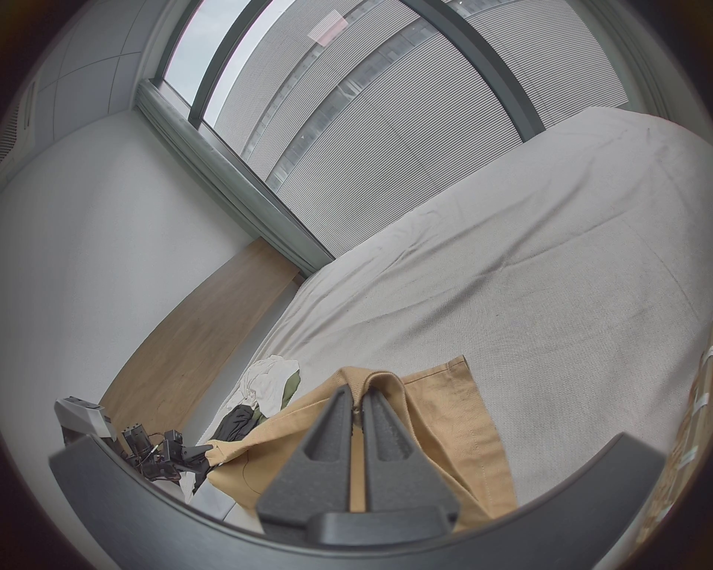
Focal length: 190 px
Measured from the camera, point 257,278 is 115 cm away.
Measured from the camera, point 444,393 is 19 cm away.
Measured from the camera, point 468,267 is 31 cm away.
Measured from the camera, point 303,384 is 42 cm away.
Measured from the camera, point 420,202 is 95 cm away.
